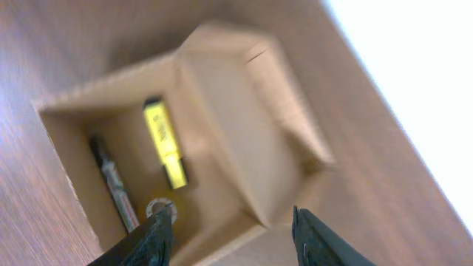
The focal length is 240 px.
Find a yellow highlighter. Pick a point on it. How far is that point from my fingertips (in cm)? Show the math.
Where the fingertips would meet: pixel (233, 220), depth ≈ 9.5 cm
Yellow highlighter: pixel (155, 110), depth ≈ 29.9 cm
Ahead = object depth - fingertip depth = 29.9 - 9.5 = 20.4 cm
Right of the fingertips ≈ -9.8 cm
Down from the fingertips ≈ -6.2 cm
Distance = sqrt(ahead^2 + right^2 + down^2) = sqrt(20.4^2 + (-9.8)^2 + (-6.2)^2) = 23.5 cm
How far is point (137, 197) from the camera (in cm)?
29.4
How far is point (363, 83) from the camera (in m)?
0.379
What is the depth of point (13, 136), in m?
0.277
